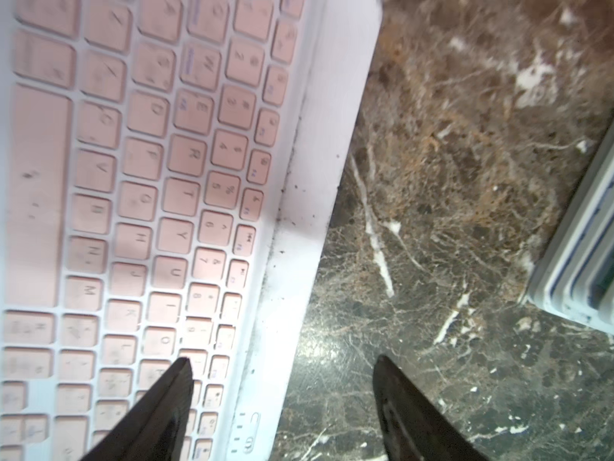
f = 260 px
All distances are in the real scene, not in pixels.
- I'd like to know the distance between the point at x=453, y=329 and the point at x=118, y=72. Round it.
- about 24cm
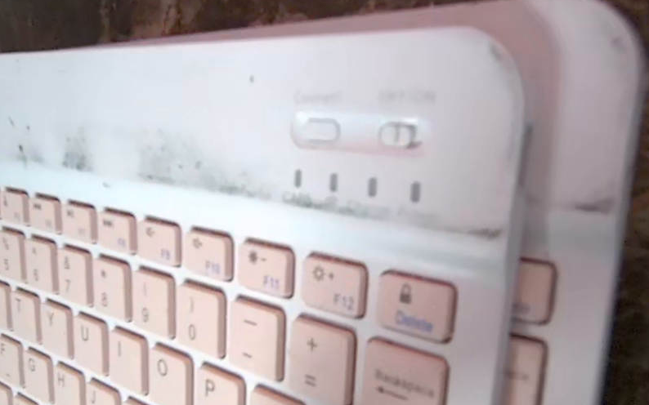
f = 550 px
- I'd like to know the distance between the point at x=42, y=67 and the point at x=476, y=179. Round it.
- about 13cm
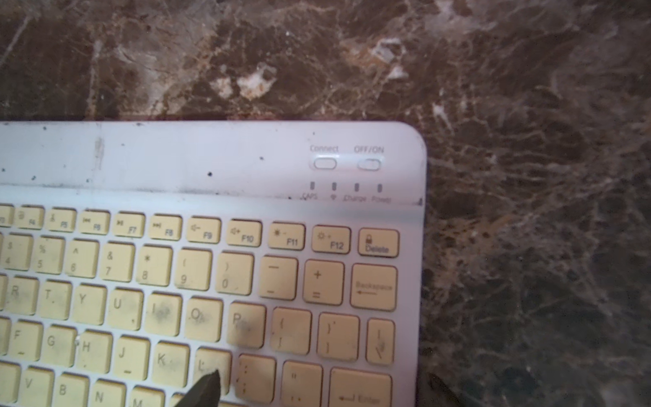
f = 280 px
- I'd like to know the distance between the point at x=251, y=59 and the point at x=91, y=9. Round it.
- about 9cm
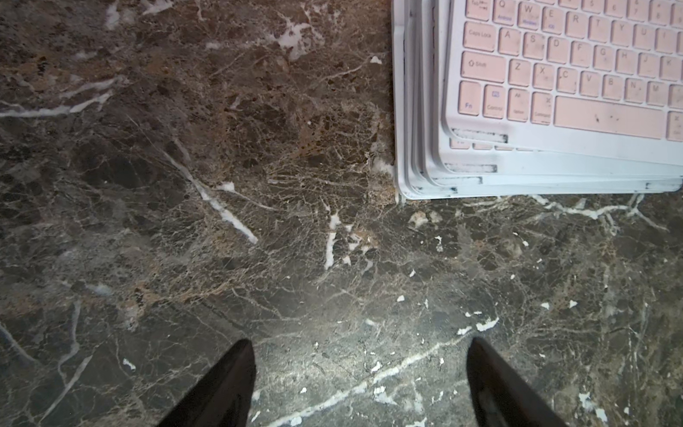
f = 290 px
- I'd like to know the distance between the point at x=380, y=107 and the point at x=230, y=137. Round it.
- about 12cm
